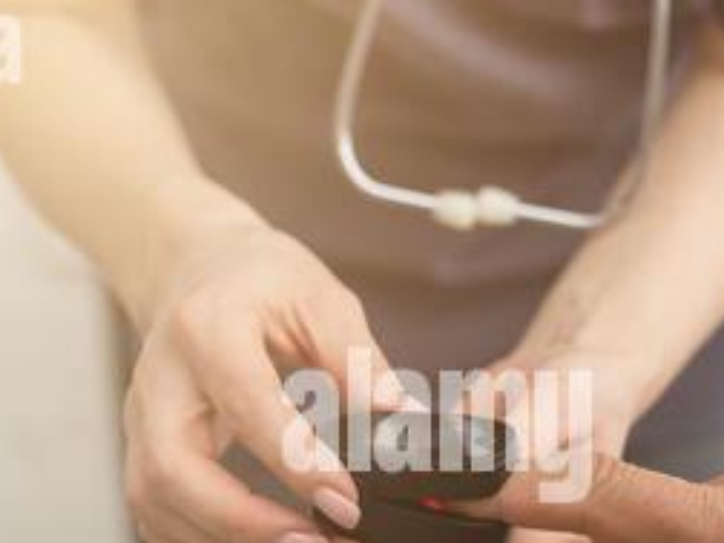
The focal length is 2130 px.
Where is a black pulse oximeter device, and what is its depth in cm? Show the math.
Pixel: (426, 484)
Opposite edges: (337, 443), (507, 527)
Apparent size = sqrt((507 - 337)^2 + (527 - 443)^2) = 190 px
Actual size: about 5.2 cm
Distance = focal length * actual size / apparent size = 2130 * 5.2 / 190 = 58.3 cm
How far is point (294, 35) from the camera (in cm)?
65.4
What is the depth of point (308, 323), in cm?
60.7
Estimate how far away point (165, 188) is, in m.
0.63
